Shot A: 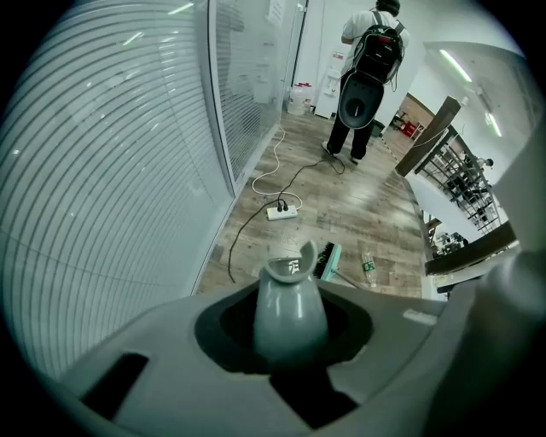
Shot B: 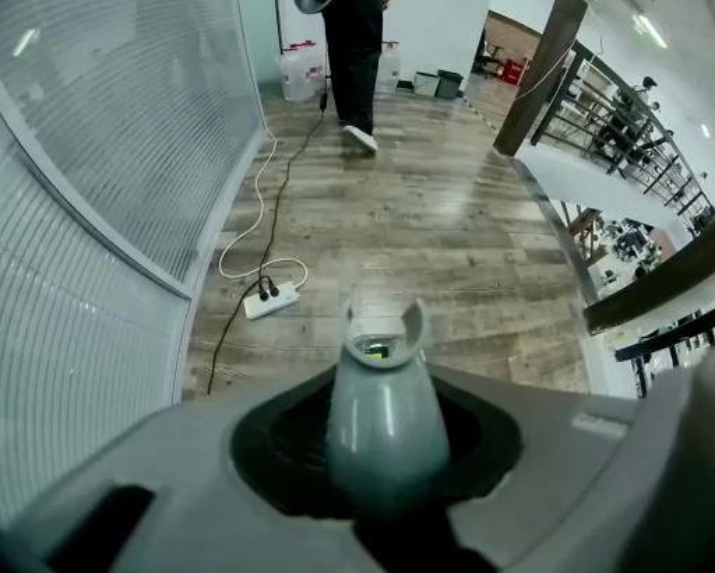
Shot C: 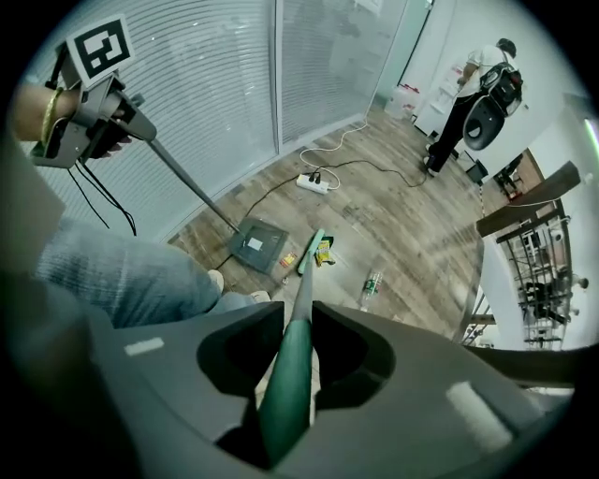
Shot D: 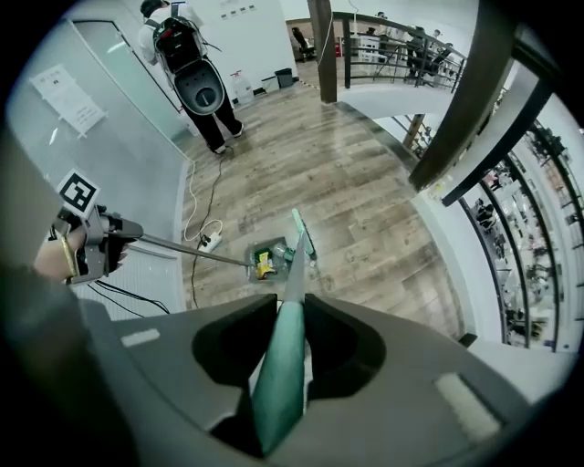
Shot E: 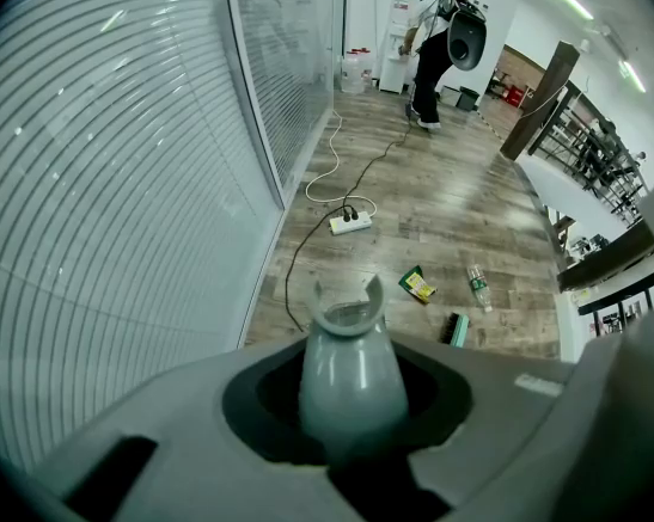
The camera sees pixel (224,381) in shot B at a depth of 27.4 inches.
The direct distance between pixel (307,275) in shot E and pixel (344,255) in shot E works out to 7.9 inches.
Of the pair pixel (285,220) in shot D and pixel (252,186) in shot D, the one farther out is pixel (252,186) in shot D.
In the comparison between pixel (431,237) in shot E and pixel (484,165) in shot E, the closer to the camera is pixel (431,237) in shot E.
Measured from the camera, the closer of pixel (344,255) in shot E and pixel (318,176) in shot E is pixel (344,255) in shot E.
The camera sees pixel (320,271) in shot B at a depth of 34.7 inches.
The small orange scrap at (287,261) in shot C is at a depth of 29.6 inches.
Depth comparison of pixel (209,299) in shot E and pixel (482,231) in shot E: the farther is pixel (482,231) in shot E.
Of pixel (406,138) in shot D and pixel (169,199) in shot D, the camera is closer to pixel (169,199) in shot D.
